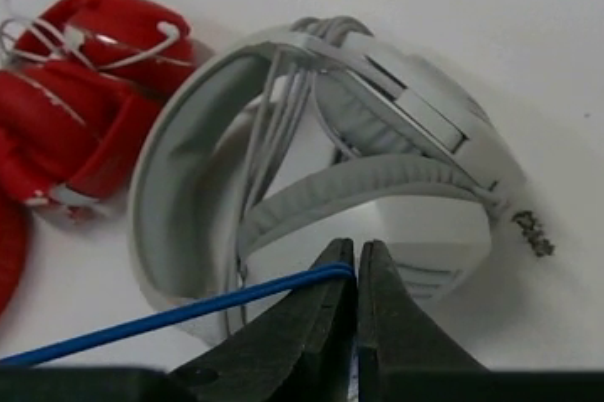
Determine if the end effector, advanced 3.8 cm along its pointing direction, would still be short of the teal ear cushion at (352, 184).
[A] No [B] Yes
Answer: B
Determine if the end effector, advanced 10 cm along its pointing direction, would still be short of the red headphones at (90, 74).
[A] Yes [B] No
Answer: A
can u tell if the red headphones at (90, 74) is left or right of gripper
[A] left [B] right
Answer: A
